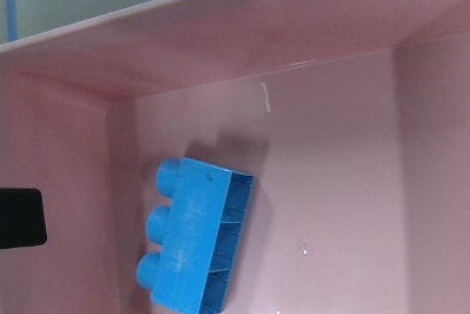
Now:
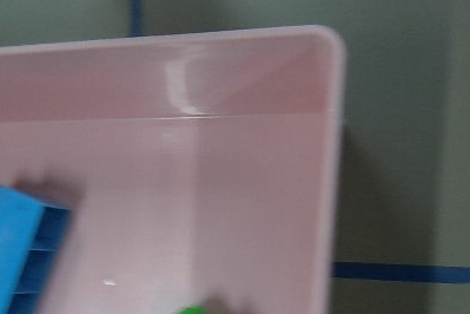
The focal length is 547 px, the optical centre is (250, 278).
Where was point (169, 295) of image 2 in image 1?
[378, 257]
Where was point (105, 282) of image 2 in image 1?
[302, 253]
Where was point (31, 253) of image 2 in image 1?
[220, 227]
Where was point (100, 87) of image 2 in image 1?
[294, 24]
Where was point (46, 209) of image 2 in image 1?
[232, 178]
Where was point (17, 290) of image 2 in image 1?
[211, 269]
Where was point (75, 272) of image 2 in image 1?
[267, 242]
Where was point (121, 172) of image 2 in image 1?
[309, 125]
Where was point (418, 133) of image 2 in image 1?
out of view
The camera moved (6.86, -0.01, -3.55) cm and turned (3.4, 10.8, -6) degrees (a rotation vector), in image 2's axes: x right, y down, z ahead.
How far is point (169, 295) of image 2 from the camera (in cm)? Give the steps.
In image 1: (378, 257)
Lens distortion: small
Corrected for the turn = (378, 257) rotated by (-3.4, -10.8, 6) degrees = (273, 297)
Disparity in x = 273 - 169 = 104 px
Pixels from centre = 273 - 250 = 23 px
Depth = (focal length * move right - pixels from centre * move ahead) / disparity = (547 * 6.86 - 23 * (-3.55)) / 104 = (3752.42 - (-81.65)) / 104 = 3834.07 / 104 = 36.9 cm
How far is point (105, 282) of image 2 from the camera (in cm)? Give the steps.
In image 1: (302, 253)
Lens distortion: small
Corrected for the turn = (302, 253) rotated by (-3.4, -10.8, 6) degrees = (199, 286)
Disparity in x = 199 - 105 = 94 px
Pixels from centre = 199 - 250 = -51 px
Depth = (focal length * move right - pixels from centre * move ahead) / disparity = (547 * 6.86 - (-51) * (-3.55)) / 94 = (3752.42 - 181.05) / 94 = 3571.37 / 94 = 38.0 cm
